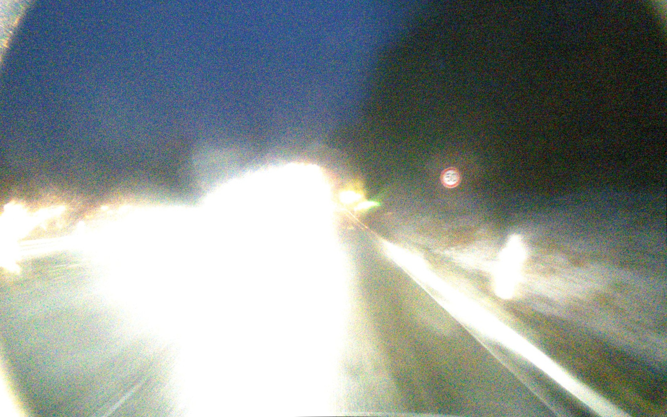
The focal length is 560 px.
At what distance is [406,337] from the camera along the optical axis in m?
6.61

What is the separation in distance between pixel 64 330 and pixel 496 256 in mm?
6307

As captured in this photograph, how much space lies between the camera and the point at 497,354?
607 centimetres

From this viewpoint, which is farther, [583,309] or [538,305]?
[538,305]

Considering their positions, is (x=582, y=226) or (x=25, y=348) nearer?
(x=25, y=348)

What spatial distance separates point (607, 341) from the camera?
6.20 meters

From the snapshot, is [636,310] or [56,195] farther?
[56,195]

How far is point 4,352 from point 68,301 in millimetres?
3361

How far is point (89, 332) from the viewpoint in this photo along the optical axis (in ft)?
21.9

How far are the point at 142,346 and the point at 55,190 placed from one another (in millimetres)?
7146

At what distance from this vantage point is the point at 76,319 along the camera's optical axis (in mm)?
7469

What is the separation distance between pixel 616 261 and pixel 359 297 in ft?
13.3

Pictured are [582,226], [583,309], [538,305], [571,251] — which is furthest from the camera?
[582,226]

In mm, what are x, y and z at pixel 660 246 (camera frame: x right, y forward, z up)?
(4729, 8255, -574)

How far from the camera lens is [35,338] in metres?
6.17

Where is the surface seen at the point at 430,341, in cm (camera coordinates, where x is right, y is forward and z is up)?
(103, 632, -147)

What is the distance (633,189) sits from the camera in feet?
39.5

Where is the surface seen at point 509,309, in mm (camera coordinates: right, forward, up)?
(2307, 7611, -1350)

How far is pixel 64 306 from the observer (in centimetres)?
826

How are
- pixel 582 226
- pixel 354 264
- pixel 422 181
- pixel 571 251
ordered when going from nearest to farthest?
pixel 571 251 < pixel 582 226 < pixel 354 264 < pixel 422 181

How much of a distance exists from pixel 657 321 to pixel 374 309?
3647 mm

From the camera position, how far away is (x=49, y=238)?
11.8m

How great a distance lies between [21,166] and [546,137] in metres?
13.5
